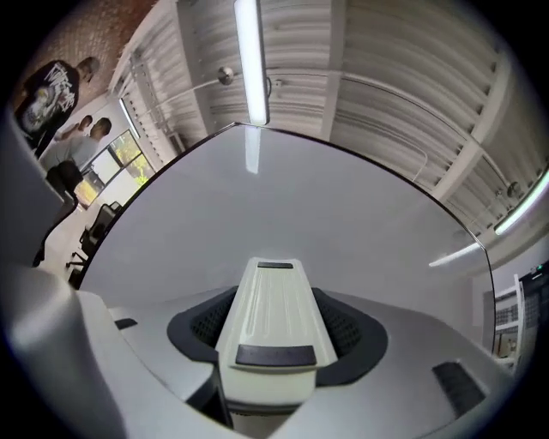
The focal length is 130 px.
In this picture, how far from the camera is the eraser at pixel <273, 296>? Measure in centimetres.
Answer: Approximately 8.0 centimetres.
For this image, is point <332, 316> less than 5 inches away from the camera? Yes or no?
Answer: yes
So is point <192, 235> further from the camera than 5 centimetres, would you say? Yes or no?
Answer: yes
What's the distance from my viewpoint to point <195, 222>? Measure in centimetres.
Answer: Roughly 13.8 centimetres.
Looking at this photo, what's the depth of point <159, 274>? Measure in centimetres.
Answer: It's 11.5 centimetres away.
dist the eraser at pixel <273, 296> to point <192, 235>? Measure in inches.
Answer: ~4.3 inches
